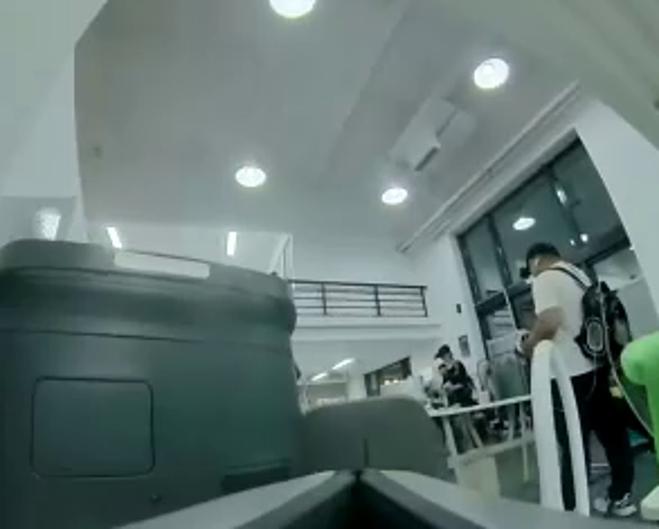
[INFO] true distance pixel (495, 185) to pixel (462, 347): 3.01 meters.
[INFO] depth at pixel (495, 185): 5.33 meters.
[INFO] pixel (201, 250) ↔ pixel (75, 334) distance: 5.83 meters.
